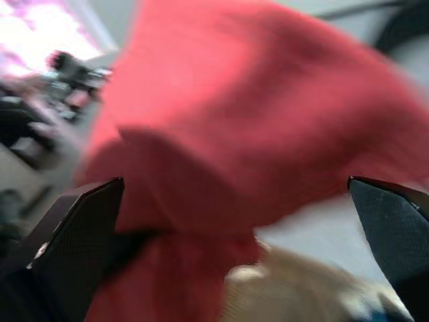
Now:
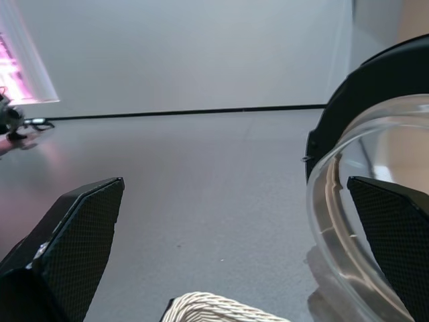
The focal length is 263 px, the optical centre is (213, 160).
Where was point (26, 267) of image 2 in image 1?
on the gripper
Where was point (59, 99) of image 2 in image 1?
[117, 47]
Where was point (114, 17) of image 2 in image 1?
out of view
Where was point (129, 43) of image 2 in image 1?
out of view
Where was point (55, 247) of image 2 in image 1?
on the gripper
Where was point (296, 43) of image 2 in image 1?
out of view
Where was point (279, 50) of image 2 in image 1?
out of view
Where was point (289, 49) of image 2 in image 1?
out of view
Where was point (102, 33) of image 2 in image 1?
out of view
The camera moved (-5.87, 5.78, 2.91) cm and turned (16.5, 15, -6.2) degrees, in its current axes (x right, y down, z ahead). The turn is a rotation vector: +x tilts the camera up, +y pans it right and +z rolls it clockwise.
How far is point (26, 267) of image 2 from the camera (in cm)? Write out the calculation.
Same point in image 1: it moves with the camera, so can't triangulate
Depth ≈ 5.5 cm
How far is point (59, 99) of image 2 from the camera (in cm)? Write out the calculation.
Same point in image 1: (117, 47)
Lens distortion: small
With the camera's turn undone = (117, 47) rotated by (-16.5, -15, 6.2) degrees = (52, 107)
Parallax in y = 107 - 99 = 8 px, too small to triangulate
Depth ≈ 221.6 cm
